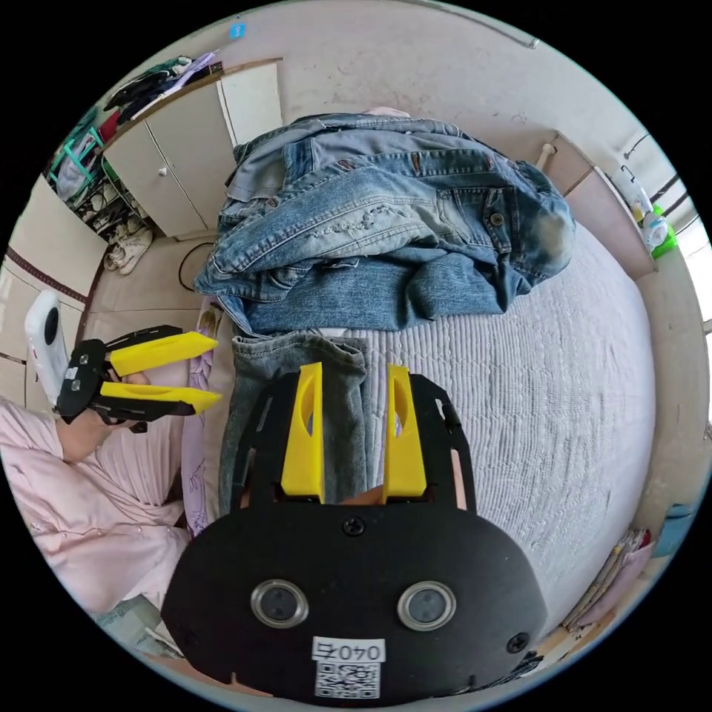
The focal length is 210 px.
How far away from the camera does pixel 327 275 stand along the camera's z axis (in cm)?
23.0

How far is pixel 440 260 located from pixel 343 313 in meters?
0.14

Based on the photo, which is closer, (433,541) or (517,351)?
(433,541)

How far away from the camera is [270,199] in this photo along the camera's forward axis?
215mm

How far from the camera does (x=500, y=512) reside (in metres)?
0.21

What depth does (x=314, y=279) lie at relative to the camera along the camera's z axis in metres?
0.23

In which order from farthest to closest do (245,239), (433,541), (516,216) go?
(516,216)
(245,239)
(433,541)

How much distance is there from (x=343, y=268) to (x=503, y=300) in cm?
23.7

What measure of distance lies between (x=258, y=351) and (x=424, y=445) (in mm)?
180

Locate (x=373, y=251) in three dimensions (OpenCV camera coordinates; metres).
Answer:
(0.018, -0.125, 0.215)

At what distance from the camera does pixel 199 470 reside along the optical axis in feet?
0.66

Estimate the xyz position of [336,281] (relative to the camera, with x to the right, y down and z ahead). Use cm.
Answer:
(-2.4, -9.3, 22.7)

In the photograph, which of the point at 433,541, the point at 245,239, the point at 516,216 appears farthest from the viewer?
the point at 516,216

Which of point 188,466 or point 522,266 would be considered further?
point 522,266

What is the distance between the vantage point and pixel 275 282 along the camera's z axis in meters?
0.22

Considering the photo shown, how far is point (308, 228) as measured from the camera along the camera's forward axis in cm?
18.9

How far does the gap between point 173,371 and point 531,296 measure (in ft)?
1.99

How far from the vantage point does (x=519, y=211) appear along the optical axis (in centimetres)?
22.9

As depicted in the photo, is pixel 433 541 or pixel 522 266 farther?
pixel 522 266

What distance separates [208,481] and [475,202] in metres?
0.56

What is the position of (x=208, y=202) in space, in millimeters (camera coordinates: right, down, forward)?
(-676, -724, 625)

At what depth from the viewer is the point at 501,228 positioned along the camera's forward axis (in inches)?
10.30

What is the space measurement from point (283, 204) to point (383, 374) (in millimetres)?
231
